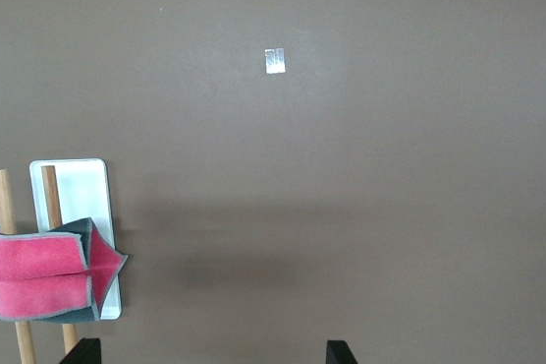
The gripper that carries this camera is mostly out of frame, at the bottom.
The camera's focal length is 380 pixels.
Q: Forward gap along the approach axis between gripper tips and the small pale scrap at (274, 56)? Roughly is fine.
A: ~36 centimetres
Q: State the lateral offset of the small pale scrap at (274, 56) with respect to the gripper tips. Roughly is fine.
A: right by 6 centimetres
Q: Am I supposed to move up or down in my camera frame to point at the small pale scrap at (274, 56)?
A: up
